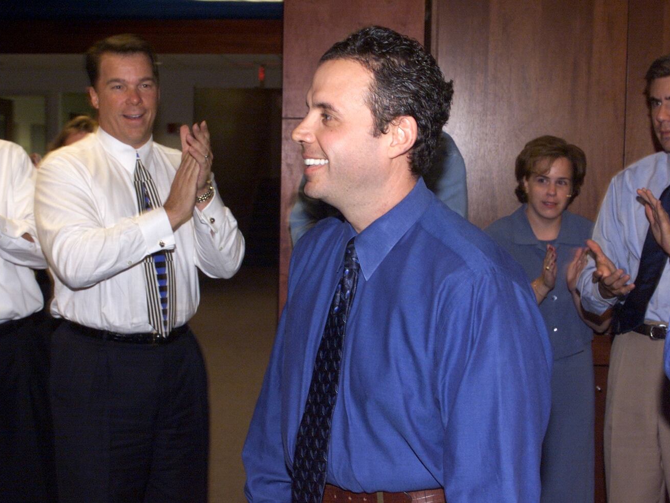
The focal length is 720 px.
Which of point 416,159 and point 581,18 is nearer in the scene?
point 416,159

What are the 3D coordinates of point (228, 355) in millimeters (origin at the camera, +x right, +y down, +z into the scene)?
(-1045, 1012, 7016)

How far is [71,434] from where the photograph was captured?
2.51m

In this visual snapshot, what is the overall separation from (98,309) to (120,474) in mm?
584

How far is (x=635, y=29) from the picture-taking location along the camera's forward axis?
349cm

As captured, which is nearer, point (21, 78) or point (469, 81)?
point (469, 81)

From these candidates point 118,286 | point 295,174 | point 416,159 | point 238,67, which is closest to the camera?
point 416,159

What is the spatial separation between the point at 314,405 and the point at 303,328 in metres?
0.20

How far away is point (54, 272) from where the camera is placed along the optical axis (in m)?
2.59

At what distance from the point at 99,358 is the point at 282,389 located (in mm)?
1115

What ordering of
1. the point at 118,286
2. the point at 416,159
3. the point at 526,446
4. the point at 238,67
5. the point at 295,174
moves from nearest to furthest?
the point at 526,446 < the point at 416,159 < the point at 118,286 < the point at 295,174 < the point at 238,67

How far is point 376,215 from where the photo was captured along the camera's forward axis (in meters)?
1.55

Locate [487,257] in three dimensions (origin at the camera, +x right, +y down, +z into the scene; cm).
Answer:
(29, 1, 135)

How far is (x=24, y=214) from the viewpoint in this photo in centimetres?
294

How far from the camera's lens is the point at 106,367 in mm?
2504

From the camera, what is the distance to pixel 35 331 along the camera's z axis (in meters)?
3.02

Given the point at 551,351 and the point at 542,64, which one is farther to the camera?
the point at 542,64

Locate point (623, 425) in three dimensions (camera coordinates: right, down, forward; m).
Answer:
(1.16, 0.70, 2.92)

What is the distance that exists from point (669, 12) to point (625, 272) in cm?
139

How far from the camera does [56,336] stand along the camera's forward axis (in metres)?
2.62

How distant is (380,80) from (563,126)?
2.35 m

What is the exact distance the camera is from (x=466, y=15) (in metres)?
3.53

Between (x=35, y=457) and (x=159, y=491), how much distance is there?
70 centimetres
